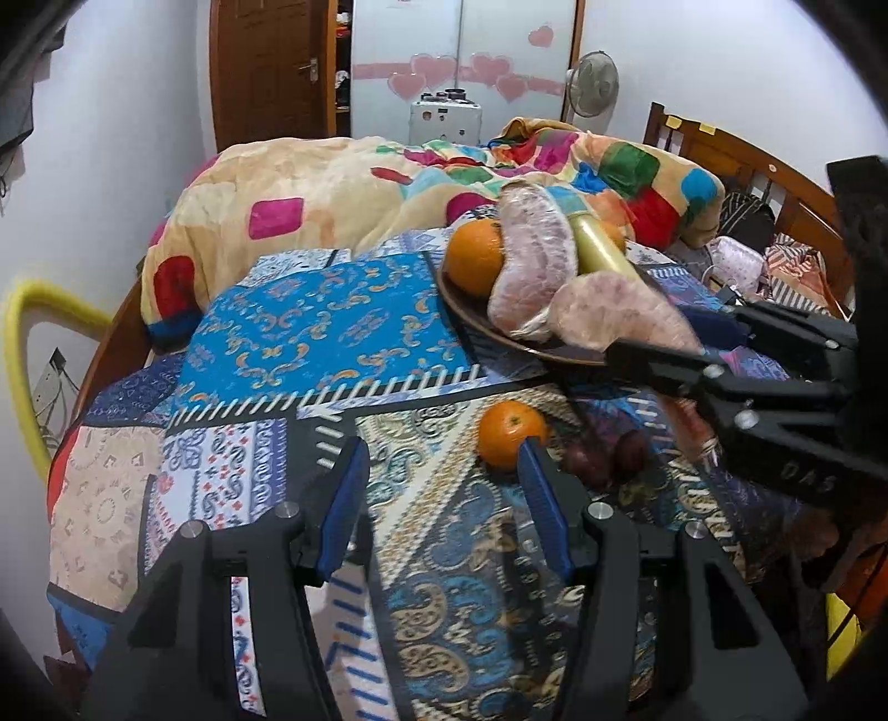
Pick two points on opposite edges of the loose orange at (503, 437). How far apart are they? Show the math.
Physical size ≈ 3.4 cm
Endpoints: (480, 460), (534, 408)
Size in pixels = √((534 − 480)² + (460 − 408)²) = 75 px
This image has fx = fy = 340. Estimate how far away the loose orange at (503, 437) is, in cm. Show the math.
Depth = focal length × physical size / size in pixels = 340 × 3.4 / 75 = 15.4 cm
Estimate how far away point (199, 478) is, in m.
0.137
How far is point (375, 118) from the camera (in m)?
1.572
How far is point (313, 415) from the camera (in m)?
0.176
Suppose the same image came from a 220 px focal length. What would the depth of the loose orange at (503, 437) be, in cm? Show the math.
Depth = focal length × physical size / size in pixels = 220 × 3.4 / 75 = 10.0 cm
